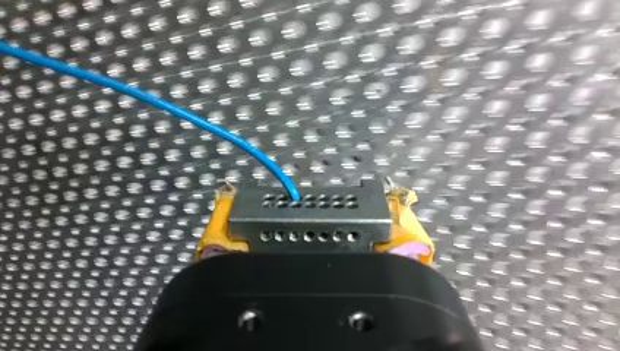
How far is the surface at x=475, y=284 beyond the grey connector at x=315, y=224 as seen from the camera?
Looks like 17.0 cm.

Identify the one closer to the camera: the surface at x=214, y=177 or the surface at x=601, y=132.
The closer one is the surface at x=601, y=132.

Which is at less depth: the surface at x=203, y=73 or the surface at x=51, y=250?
The surface at x=203, y=73 is nearer.

